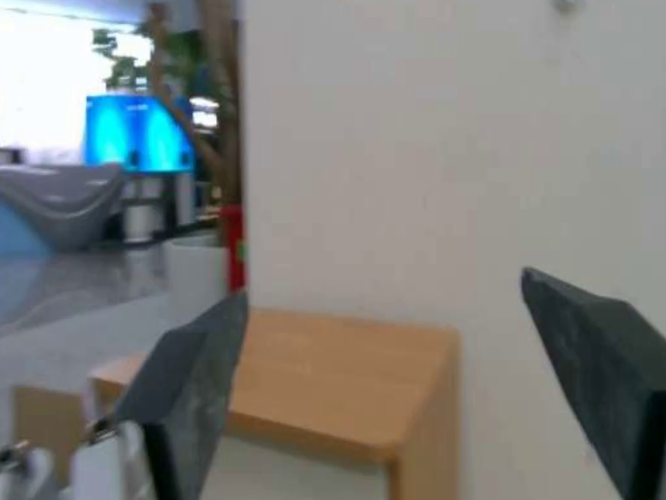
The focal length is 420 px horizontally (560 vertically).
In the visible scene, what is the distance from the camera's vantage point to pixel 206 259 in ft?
3.83

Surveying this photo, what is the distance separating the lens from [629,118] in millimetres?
585

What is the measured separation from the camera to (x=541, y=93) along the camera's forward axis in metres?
0.63

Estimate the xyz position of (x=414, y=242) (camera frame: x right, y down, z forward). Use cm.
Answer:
(14.2, -1.0, 72.1)

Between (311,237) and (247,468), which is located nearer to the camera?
(247,468)

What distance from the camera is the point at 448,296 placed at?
705 millimetres

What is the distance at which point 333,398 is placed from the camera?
0.46m

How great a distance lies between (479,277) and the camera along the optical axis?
0.68 metres

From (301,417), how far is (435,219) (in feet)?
1.27

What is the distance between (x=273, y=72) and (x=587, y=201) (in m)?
0.57

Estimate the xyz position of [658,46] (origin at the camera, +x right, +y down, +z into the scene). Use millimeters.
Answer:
(460, -215, 565)

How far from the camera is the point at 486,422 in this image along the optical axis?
698 mm

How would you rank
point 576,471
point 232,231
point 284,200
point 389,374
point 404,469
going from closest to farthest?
point 404,469 < point 389,374 < point 576,471 < point 284,200 < point 232,231

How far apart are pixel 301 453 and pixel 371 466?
3.00 inches

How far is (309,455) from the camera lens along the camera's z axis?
41.5 centimetres

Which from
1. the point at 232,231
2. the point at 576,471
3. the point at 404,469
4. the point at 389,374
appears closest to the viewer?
the point at 404,469

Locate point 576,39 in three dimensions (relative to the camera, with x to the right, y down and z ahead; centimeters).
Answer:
(36.3, -23.6, 60.4)

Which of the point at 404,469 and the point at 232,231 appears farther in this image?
the point at 232,231

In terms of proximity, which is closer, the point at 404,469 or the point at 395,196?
the point at 404,469

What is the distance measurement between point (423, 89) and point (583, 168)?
0.27 m

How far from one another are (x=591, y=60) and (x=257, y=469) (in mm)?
622

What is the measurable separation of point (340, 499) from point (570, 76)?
1.823ft

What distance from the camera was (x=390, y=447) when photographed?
0.37 meters
